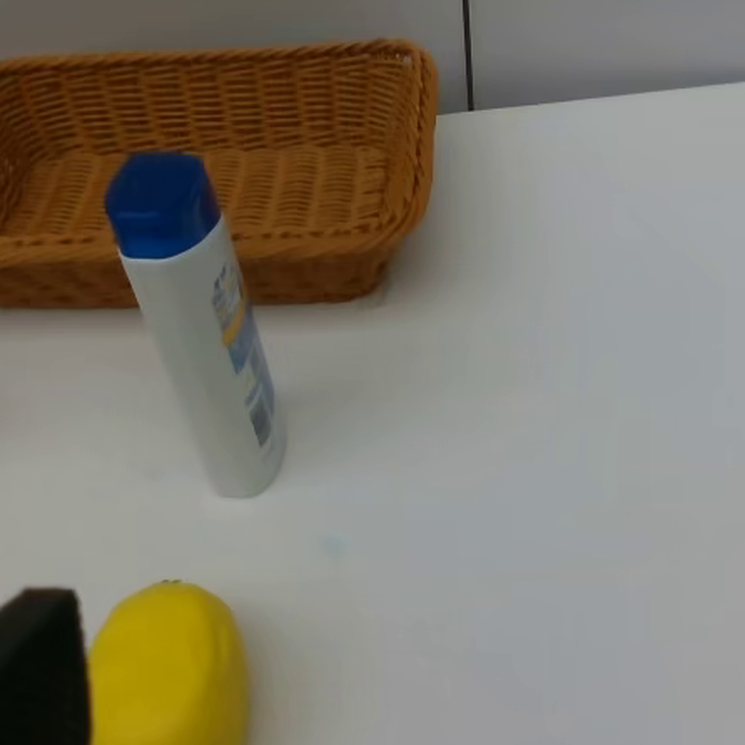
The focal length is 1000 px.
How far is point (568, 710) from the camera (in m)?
0.387
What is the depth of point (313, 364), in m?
0.527
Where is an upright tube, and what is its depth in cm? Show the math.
Pixel: (202, 344)
Endpoints: (152, 337), (250, 308)
Apparent size = √((250 - 152)² + (337 - 308)²) = 102 px
Real size ≈ 4.1 cm
Distance = focal length · real size / apparent size = 1000 · 4.1 / 102 = 40.2 cm
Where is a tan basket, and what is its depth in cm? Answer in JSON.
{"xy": [336, 251], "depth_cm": 49.6}
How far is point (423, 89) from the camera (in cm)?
58.3
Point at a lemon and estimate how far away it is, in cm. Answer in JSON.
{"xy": [166, 677], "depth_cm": 35.7}
